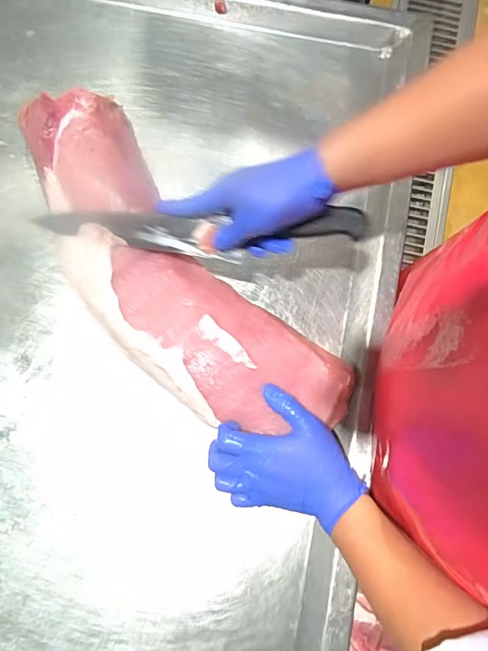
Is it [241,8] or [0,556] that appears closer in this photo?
[0,556]

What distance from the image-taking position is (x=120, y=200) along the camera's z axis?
20.08 inches

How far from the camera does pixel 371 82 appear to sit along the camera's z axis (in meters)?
0.608

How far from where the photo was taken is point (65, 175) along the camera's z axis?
514 mm

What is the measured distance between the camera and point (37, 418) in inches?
20.63

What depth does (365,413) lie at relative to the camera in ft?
1.638

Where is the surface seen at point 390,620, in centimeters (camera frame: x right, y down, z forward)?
(11.6, 23.4, 36.2)

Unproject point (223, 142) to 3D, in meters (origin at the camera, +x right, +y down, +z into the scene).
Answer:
(-0.026, -0.236, 0.588)

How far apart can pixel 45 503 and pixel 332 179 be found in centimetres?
45.4

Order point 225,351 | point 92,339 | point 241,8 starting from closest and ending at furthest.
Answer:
point 225,351
point 92,339
point 241,8

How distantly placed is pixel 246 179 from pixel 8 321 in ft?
1.109

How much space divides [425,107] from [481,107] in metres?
0.039

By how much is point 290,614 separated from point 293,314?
32.6 cm

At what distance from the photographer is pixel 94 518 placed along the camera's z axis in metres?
0.508

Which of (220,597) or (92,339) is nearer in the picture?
(220,597)

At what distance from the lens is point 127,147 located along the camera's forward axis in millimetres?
534

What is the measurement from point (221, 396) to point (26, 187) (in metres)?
0.363

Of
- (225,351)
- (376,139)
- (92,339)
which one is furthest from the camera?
(92,339)

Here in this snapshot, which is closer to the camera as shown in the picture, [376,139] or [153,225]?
[376,139]

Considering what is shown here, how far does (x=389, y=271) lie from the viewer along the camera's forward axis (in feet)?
1.767

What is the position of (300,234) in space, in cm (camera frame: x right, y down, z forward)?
(5.6, -9.0, 44.9)

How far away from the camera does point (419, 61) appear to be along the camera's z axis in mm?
601

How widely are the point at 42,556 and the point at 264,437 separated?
0.924 feet
